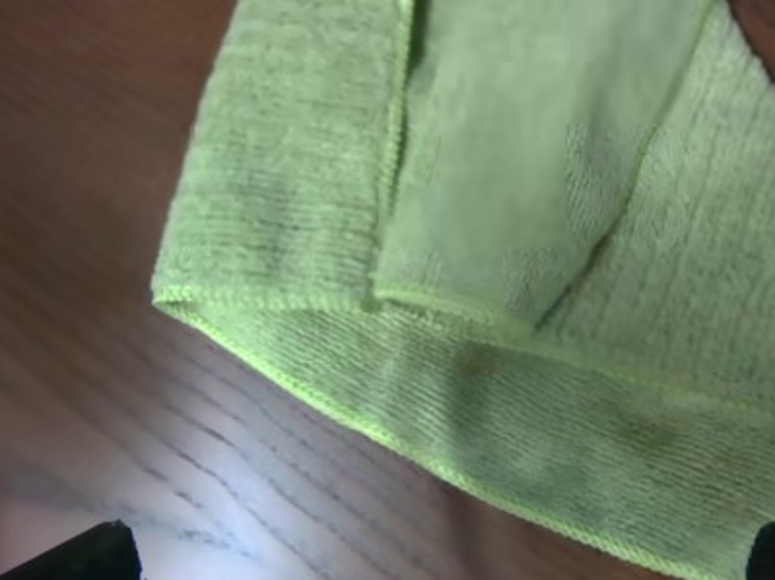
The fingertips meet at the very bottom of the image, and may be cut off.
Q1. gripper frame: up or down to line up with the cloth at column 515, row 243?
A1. up

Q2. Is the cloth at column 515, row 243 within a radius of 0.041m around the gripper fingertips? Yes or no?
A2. no

